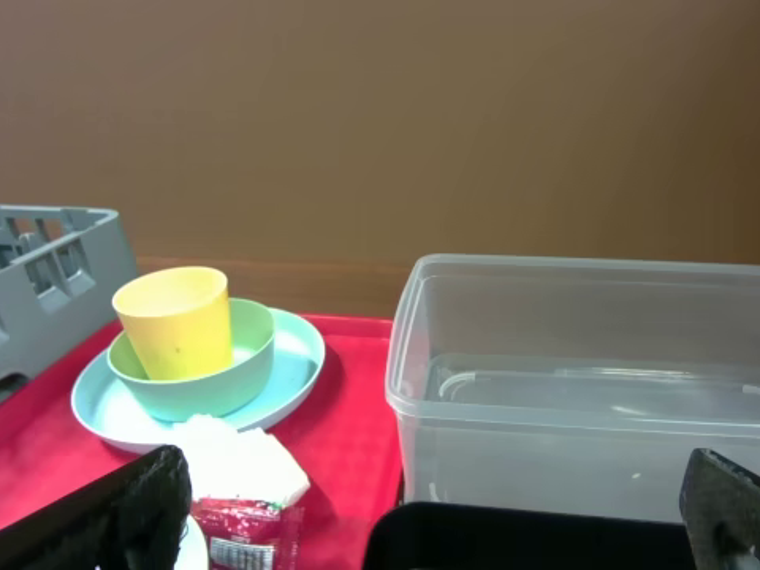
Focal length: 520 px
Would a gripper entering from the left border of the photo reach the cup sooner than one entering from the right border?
yes

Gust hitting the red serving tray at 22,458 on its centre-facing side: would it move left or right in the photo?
left

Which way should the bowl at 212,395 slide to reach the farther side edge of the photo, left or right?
right

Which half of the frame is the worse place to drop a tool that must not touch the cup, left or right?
left

